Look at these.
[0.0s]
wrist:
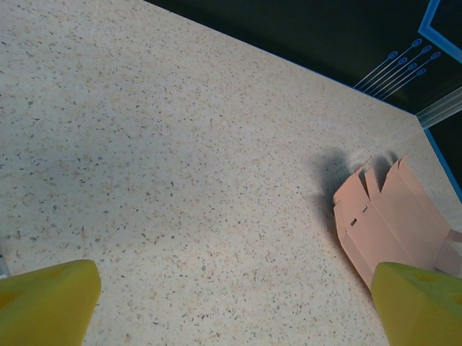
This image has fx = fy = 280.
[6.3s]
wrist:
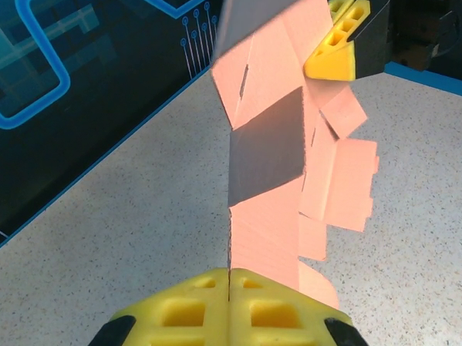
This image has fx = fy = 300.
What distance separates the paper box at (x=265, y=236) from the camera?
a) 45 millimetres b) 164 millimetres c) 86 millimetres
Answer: b) 164 millimetres
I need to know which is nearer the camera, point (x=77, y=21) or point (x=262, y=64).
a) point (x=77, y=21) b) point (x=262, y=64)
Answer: b) point (x=262, y=64)
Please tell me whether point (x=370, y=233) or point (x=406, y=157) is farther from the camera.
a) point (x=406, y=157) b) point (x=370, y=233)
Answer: a) point (x=406, y=157)
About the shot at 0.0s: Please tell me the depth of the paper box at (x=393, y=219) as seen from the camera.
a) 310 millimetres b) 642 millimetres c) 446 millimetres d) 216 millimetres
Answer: c) 446 millimetres
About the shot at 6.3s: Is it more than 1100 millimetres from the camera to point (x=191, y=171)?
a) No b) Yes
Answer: a) No
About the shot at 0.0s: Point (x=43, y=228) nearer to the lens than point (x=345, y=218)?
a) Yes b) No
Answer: a) Yes
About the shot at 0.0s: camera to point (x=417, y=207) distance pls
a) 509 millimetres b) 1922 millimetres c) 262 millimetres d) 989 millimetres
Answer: a) 509 millimetres
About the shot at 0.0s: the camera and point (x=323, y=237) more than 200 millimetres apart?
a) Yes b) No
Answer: a) Yes
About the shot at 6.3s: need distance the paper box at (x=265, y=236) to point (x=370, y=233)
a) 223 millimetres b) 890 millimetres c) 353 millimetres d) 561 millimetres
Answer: c) 353 millimetres
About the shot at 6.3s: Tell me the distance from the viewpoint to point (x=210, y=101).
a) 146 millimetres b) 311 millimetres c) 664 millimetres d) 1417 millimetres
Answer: c) 664 millimetres
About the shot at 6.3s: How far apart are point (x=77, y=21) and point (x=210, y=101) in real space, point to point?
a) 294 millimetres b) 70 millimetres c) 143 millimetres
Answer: a) 294 millimetres
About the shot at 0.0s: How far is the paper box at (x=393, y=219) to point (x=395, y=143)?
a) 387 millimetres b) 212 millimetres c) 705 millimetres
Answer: b) 212 millimetres
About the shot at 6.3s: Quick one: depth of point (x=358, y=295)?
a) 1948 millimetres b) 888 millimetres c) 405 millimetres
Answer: c) 405 millimetres
